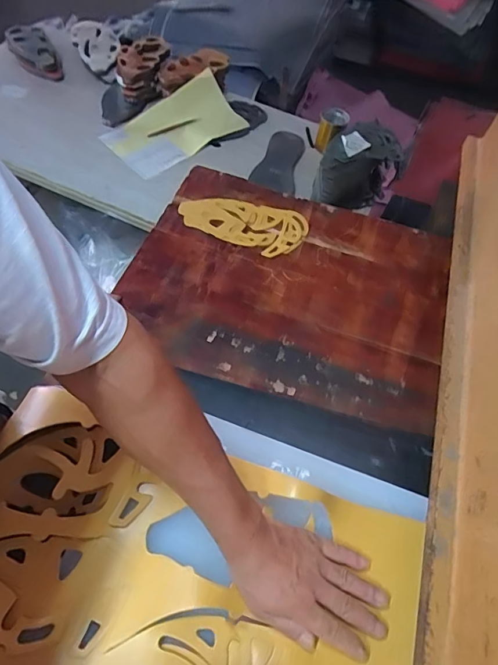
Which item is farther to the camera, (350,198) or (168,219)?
(350,198)

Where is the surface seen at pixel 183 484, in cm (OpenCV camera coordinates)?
(-6.3, 14.4, 41.5)

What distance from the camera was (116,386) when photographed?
37.0 cm

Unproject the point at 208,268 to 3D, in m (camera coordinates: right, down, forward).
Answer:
(-0.070, -0.111, 0.761)

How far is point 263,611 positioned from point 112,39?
1.515m

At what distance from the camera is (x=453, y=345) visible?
1.980ft

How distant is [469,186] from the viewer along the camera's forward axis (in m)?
0.781

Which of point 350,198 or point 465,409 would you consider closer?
point 465,409

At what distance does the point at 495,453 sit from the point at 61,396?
761mm

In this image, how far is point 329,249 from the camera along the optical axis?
806 millimetres

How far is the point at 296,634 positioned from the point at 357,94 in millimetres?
2237

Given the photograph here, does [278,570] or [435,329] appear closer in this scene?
[278,570]

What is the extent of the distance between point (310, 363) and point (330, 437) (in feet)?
0.408

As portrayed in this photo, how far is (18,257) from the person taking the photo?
287 millimetres

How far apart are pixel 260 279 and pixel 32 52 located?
3.553 ft

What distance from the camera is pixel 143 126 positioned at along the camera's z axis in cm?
117.0

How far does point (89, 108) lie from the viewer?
1222 mm

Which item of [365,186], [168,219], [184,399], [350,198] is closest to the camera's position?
[184,399]

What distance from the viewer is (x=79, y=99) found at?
1.251 meters

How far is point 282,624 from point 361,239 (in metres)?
0.627

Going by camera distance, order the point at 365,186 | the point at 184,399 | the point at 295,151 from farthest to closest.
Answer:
the point at 295,151, the point at 365,186, the point at 184,399

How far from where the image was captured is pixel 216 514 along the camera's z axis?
17.00 inches

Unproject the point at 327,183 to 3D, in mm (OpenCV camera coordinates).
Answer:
(167, -318, 933)
